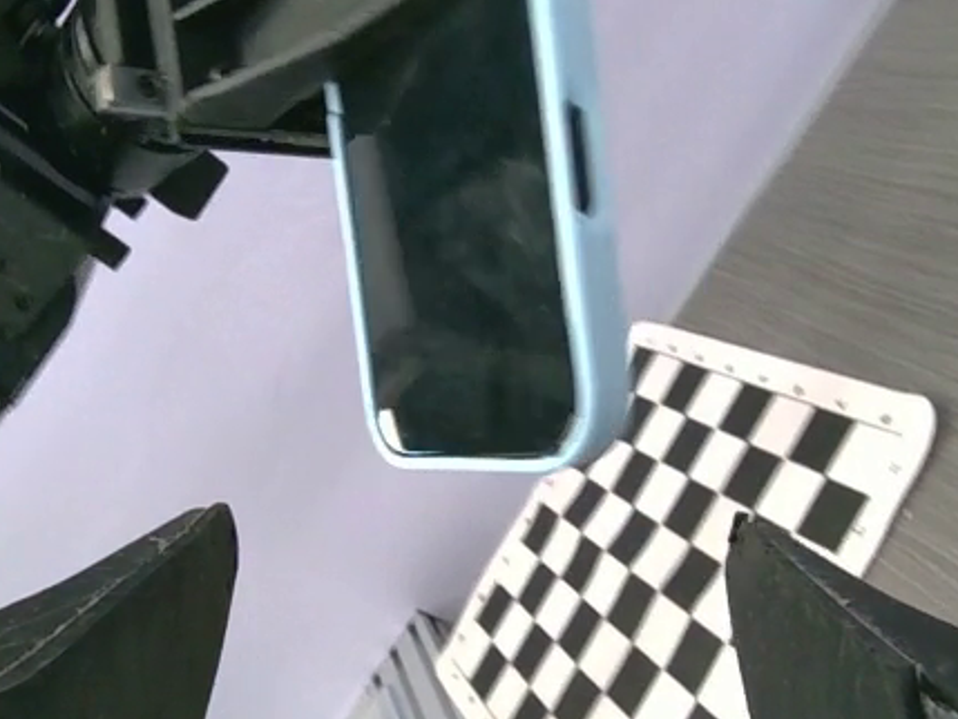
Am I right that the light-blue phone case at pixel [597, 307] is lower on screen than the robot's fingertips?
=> no
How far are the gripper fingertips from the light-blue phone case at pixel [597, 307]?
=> 4.6cm
